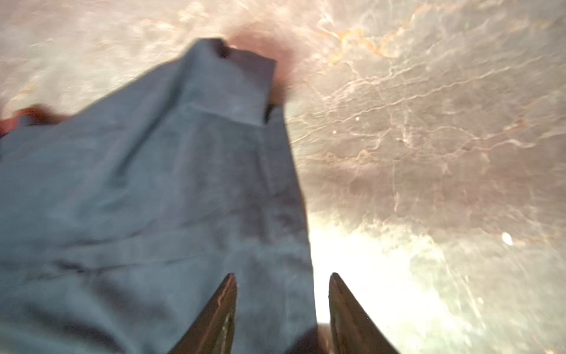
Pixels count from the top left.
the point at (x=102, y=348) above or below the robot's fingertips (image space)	below
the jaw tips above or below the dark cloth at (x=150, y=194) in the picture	below
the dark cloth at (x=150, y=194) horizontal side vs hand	left
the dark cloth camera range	18.2 cm
